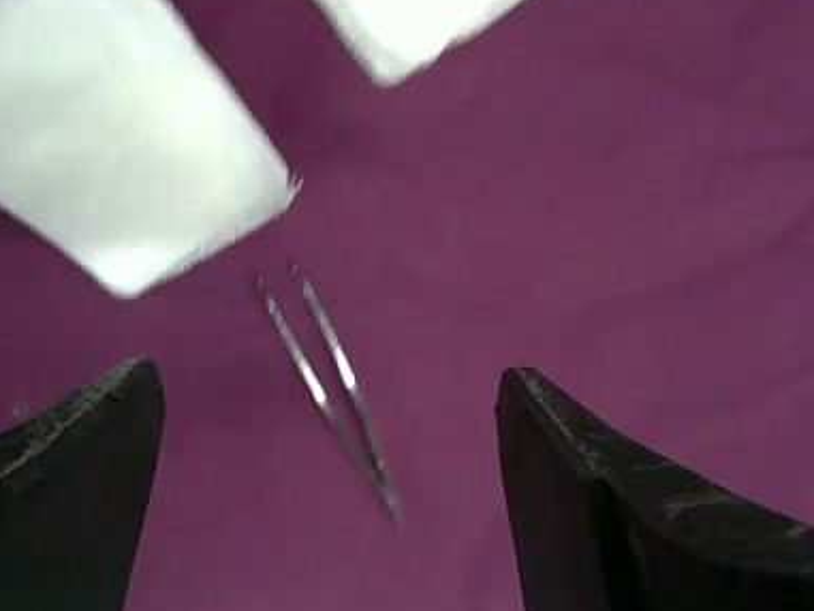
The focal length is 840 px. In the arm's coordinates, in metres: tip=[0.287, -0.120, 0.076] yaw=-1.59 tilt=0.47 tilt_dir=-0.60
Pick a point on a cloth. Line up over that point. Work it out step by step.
Cloth: pixel (60, 90)
Spot straight below the gripper: (265, 240)
Gap right in the picture ≈ -0.040 m
Gap up in the picture ≈ 0.042 m
Picture right, in the arm's axes = (cos(yaw), sin(yaw)) = (cos(-1.59), sin(-1.59)) = (-0.019, -1.000)
Picture up, in the arm's axes = (-sin(yaw), cos(yaw)) = (1.000, -0.019)
Move = gap right · picture right + gap up · picture up = -0.040 · (-0.019, -1.000) + 0.042 · (1.000, -0.019) = (0.043, 0.039) m
New position = tip + move = (0.287, -0.120) + (0.043, 0.039) = (0.330, -0.081) m
Distance to move = √(0.043² + 0.039²) = 0.058 m
Already lined up (within 0.02 m)? 0.058 ≥ 0.02, so no
